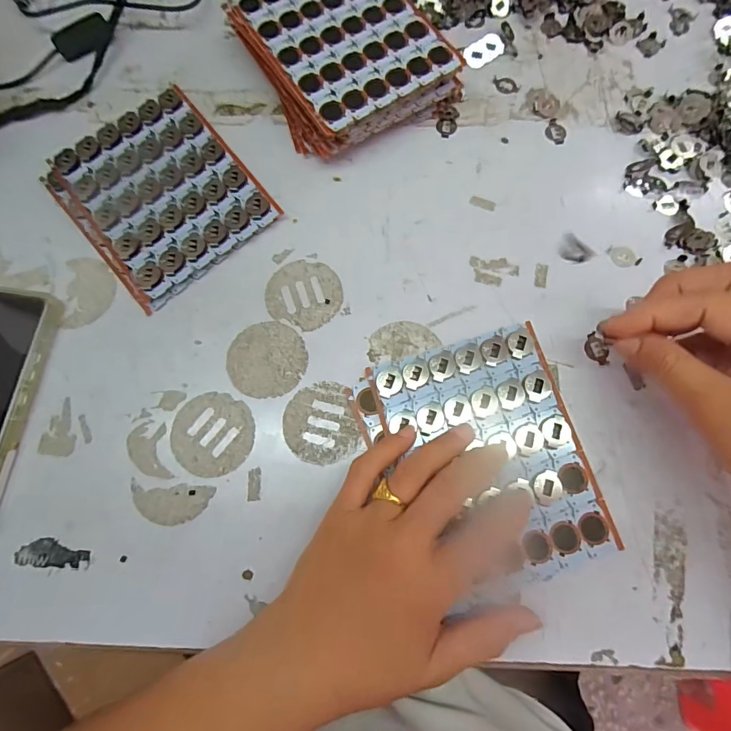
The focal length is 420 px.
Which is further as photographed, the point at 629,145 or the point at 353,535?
the point at 629,145

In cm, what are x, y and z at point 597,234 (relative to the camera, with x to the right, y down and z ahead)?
(17.1, -9.7, 30.8)

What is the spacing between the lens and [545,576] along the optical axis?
246mm

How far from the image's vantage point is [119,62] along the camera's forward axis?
1.181 feet

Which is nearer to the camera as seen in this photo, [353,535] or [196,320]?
[353,535]

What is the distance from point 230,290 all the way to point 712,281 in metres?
0.293

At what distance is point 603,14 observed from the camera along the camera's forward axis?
1.167ft

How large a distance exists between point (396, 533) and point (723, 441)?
0.169 m

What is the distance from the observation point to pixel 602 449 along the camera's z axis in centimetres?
26.8

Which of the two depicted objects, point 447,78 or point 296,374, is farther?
point 447,78

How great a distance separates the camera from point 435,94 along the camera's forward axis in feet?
1.048

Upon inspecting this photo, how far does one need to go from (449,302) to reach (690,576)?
0.222m

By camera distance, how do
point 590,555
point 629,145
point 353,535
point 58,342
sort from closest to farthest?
point 353,535 → point 590,555 → point 58,342 → point 629,145

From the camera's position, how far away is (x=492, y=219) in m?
0.314

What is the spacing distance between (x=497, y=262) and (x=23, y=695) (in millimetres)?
939

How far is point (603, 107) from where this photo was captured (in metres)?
0.339

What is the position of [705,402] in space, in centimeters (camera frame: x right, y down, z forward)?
(17.0, 1.9, 20.9)

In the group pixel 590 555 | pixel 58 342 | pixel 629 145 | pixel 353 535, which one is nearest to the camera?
pixel 353 535

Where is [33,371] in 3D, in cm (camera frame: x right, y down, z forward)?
(-22.2, 0.4, 28.0)

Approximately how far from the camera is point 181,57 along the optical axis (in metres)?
0.366

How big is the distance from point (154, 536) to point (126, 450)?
59 millimetres

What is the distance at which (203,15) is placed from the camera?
0.377 meters

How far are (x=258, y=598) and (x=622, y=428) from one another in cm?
25.2
